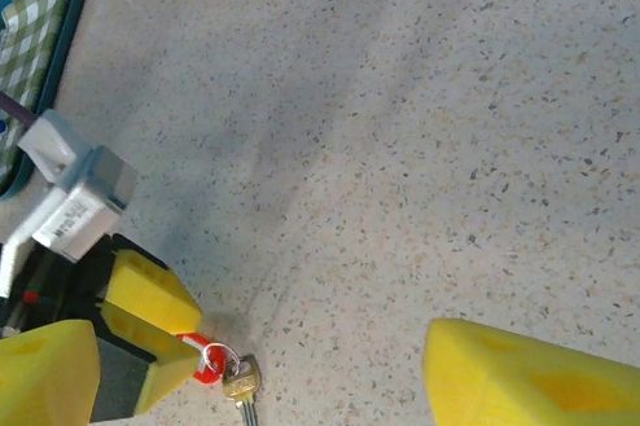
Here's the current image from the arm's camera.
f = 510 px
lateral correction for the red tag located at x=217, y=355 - Left
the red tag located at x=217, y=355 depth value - 29.9 centimeters
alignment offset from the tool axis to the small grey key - 0.7 centimeters left and 16.4 centimeters down
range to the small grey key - 28.3 centimeters
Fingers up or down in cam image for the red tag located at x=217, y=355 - Down
